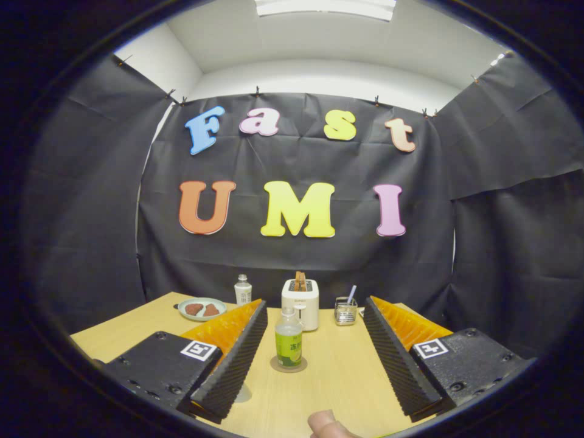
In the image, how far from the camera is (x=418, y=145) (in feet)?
3.070

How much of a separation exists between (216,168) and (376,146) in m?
0.873

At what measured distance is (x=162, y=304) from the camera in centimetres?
62.7

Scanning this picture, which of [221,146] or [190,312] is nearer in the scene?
[190,312]

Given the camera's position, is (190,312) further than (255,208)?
No

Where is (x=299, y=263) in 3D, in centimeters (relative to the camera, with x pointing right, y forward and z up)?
(3.1, 86.3, -23.0)

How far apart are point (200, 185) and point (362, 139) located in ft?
3.030

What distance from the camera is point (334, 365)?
0.349 metres

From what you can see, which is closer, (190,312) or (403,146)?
(190,312)

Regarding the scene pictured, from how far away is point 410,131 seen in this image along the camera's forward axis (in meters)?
0.957

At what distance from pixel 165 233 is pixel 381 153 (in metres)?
1.260

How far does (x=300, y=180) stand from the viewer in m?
0.931

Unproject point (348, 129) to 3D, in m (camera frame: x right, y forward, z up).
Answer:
(0.304, 0.978, 0.593)

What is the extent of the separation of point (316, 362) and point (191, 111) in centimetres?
158.2

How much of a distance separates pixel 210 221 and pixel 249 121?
665 mm

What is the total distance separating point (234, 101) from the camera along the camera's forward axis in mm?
997

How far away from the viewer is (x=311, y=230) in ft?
2.915

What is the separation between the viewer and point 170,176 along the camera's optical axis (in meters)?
0.915

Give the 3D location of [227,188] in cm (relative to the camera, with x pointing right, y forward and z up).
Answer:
(-32.0, 91.5, 17.1)

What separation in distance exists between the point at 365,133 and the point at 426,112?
67.6cm

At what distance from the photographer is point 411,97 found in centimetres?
100.7
